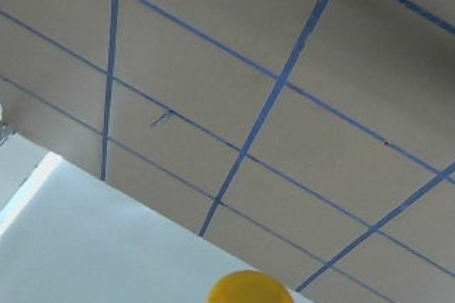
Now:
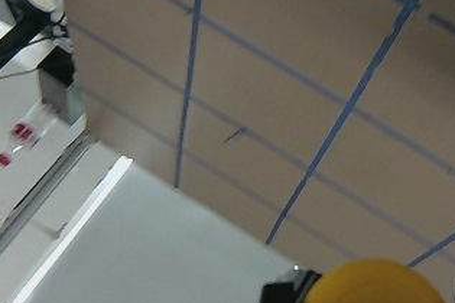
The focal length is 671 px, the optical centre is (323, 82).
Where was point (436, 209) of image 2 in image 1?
[374, 186]
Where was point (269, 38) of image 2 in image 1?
[195, 9]
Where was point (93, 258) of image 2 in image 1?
[19, 260]
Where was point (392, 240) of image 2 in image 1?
[329, 221]
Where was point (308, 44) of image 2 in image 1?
[236, 13]
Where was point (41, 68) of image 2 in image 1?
out of view
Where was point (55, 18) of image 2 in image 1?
out of view
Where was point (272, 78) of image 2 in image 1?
[199, 53]
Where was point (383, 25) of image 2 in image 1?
out of view
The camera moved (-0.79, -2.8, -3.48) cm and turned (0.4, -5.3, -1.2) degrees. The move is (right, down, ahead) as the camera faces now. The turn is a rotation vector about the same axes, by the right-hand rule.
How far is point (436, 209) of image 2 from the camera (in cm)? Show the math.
In image 1: (374, 186)
Lens distortion: small
Without the rotation = (374, 186) rotated by (-0.4, 5.3, 1.2) degrees = (435, 194)
Shift in y = 194 − 209 = -15 px
Pixels from centre = 194 − 82 = 112 px
Depth = (focal length × move down − pixels from centre × move ahead) / shift = (671 × (-2.8) − 112 × (-3.48)) / (-15) = (-1878.8 − (-389.76)) / (-15) = -1489.04 / (-15) = 99.3 cm
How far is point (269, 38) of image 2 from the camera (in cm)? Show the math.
In image 1: (195, 9)
Lens distortion: small
Without the rotation = (195, 9) rotated by (-0.4, 5.3, 1.2) degrees = (260, 13)
Shift in y = 13 − 38 = -25 px
Pixels from centre = 13 − 82 = -69 px
Depth = (focal length × move down − pixels from centre × move ahead) / shift = (671 × (-2.8) − (-69) × (-3.48)) / (-25) = (-1878.8 − 240.12) / (-25) = -2118.92 / (-25) = 84.8 cm
